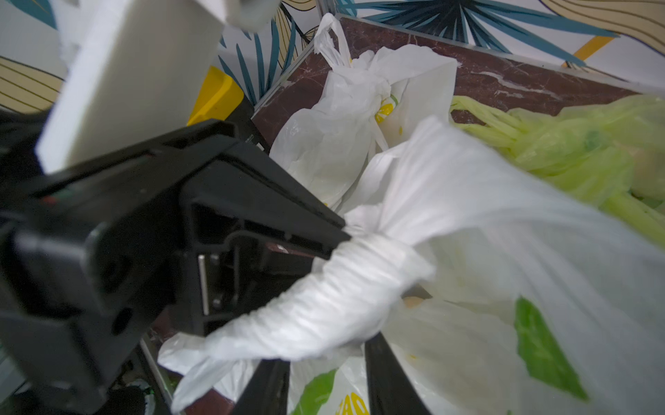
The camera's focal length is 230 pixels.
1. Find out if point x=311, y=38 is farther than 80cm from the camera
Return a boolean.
False
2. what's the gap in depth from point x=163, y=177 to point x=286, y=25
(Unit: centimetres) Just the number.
49.0
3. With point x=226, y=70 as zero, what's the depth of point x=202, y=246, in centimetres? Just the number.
-42.9
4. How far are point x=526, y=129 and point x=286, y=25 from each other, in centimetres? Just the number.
54.8
